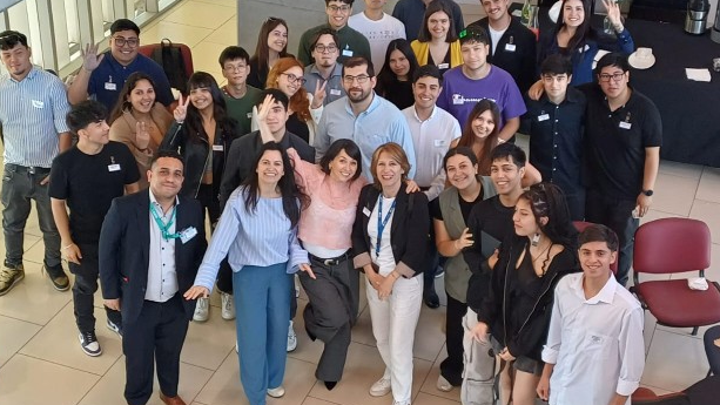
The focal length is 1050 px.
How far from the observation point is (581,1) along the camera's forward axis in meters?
7.47

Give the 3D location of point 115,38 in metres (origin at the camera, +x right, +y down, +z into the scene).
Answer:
(-1.66, -1.11, 7.19)

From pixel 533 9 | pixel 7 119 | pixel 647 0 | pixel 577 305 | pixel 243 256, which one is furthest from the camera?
pixel 647 0

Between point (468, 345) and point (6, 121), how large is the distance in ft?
10.9

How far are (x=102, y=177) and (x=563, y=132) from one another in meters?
2.85

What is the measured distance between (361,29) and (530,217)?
133 inches

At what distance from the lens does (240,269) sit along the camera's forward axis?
577cm

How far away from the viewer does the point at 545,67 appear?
6.46m

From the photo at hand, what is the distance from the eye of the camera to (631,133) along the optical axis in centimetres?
651

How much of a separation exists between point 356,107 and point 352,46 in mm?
1274

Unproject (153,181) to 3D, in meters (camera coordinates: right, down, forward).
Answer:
(-1.07, -0.11, 5.49)

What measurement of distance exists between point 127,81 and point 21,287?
70.4 inches

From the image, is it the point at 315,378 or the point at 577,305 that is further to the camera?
the point at 315,378

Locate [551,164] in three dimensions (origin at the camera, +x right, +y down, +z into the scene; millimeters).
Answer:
(1233, -242, 6757)

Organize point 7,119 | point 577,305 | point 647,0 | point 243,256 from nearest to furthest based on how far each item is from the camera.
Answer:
point 577,305, point 243,256, point 7,119, point 647,0

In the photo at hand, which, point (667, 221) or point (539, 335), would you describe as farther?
point (667, 221)

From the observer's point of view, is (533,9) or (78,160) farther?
(533,9)

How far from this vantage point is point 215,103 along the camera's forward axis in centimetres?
657

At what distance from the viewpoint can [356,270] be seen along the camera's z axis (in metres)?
6.17

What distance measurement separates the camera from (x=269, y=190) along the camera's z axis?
5657 mm

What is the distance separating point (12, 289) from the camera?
7.31m

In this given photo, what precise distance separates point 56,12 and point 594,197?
616cm

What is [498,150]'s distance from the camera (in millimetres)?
5537
